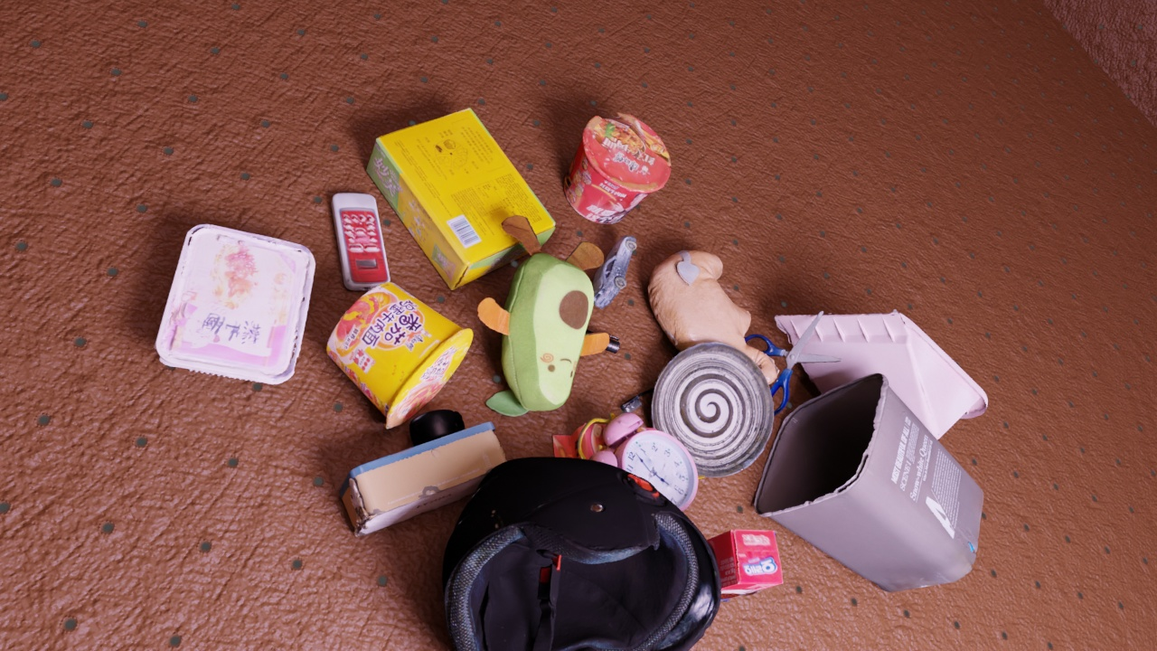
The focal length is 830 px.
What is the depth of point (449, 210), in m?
1.056
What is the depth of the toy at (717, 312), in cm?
116.4
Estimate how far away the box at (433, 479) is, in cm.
89.2
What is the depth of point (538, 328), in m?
0.980
